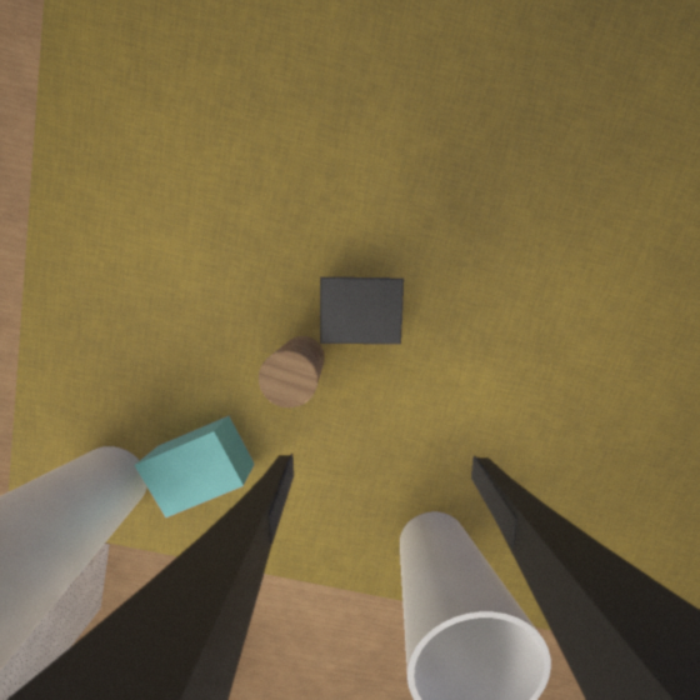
My camera shows the block at (361, 310); should I move up or down in this frame to point straight at it?
Answer:
Go up.
how far ahead of the gripper tips is the block at (196, 466) along its axis
[cm]
Answer:
8.2cm or so.
To aim at the cup at (471, 645), where should the TCP go, across and up or down? [cm]
Answer:
Correction is 5.9cm to the right and 15.3cm down.
Figure out the distance from the fingertips to the cup at (58, 534). [cm]
Answer:
My estimate: 16.0cm.
